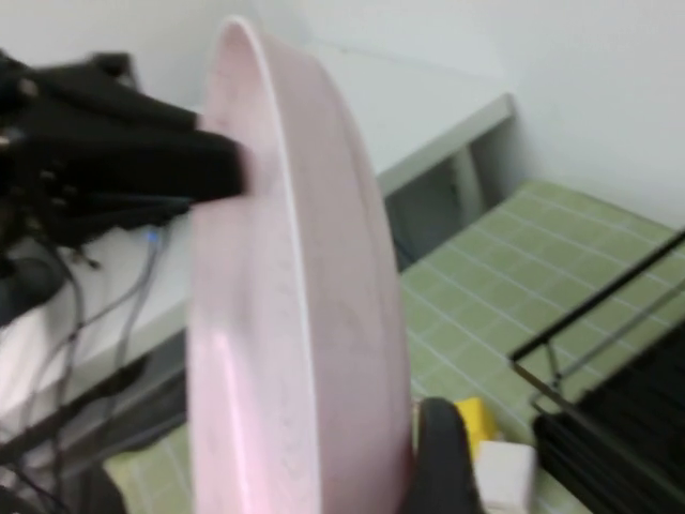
Question: Which is the closer of the two, point (665, 100) or point (410, 43)?
Answer: point (665, 100)

Question: Need the closer of point (82, 162) and point (515, 243) to the camera.
Answer: point (82, 162)

Question: Quick one: depth of point (501, 262), in mm? A rough figure will do.
Answer: 728

Question: Is point (567, 238) more distant from the camera than 900 mm? Write 1 for yes and 0 for no.
Answer: 0

Question: How far off is point (578, 262) from whoever took this picture, in mm? A rough figure will do.
Answer: 683

